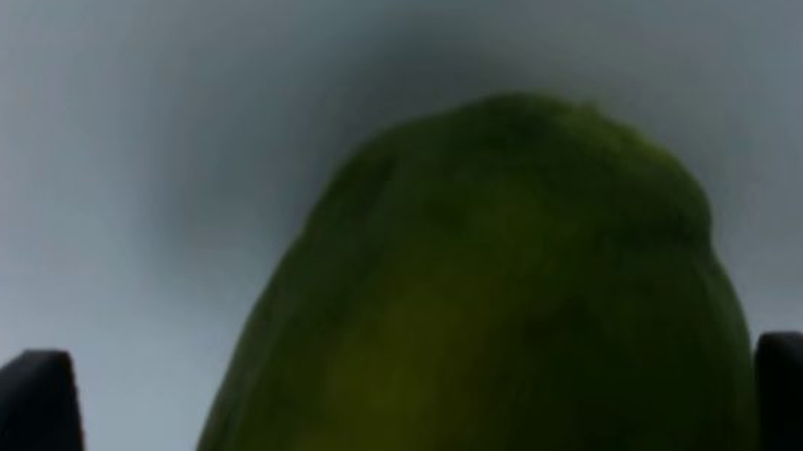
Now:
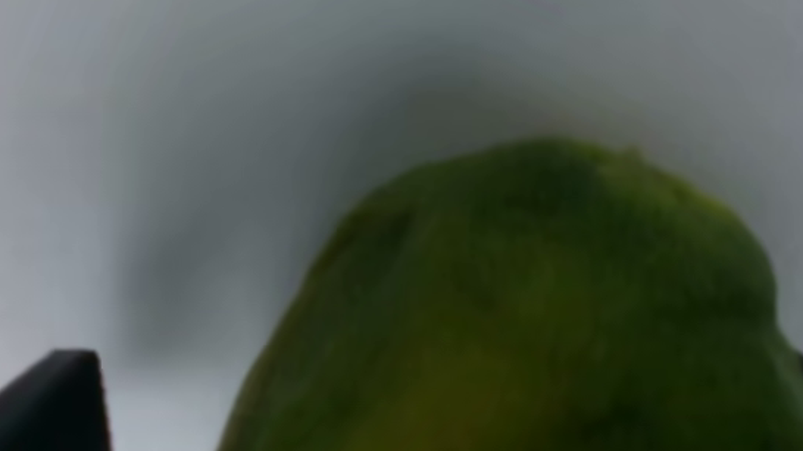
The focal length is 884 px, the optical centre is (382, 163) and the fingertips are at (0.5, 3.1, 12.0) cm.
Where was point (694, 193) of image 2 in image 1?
[640, 140]
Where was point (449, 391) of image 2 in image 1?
[422, 308]
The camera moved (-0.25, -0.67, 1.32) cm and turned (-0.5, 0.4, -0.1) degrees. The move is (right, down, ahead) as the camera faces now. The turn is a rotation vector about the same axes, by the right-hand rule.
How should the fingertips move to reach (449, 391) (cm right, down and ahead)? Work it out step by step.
Match in image 1: (422, 308)
Lens distortion: small
Corrected for the turn = (422, 308) rotated by (0.5, -0.4, 0.1) degrees = (416, 300)
Disparity in y = 300 - 391 = -91 px
Pixels from centre = 300 - 163 = 137 px
Depth = (focal length * move down - pixels from centre * move ahead) / disparity = (884 * (-0.67) - 137 * 1.32) / (-91) = (-592.28 - 180.84) / (-91) = -773.12 / (-91) = 8.5 cm
Right of the camera = (x - centre x) * depth / focal length = (449 - 382) * 8.5 / 884 = 0.6 cm
Down from the camera = (y - centre y) * depth / focal length = (391 - 163) * 8.5 / 884 = 2.2 cm
Offset = (right, down, depth) - fingertips = (0.6, 2.2, 8.5) - (0.5, 3.1, 12.0) = (0.1, -0.9, -3.5) cm
If I closed now, would that point be between the fingertips? no
